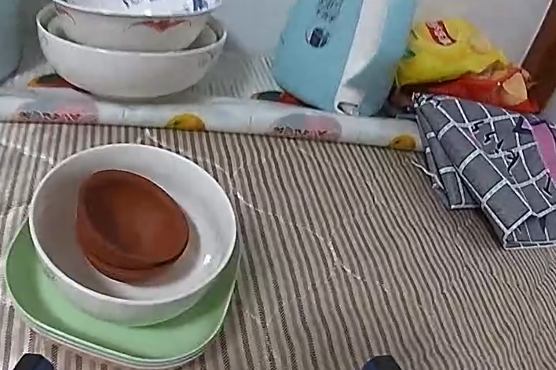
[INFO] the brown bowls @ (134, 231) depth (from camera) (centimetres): 29.6
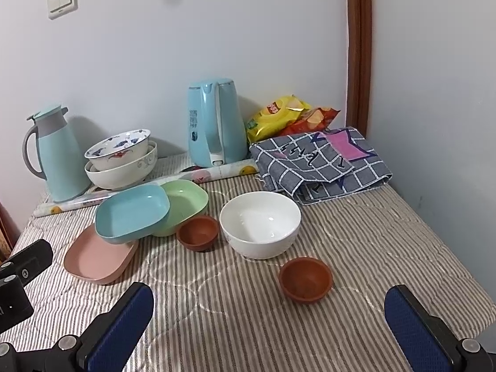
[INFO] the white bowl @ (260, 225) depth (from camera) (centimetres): 45.2
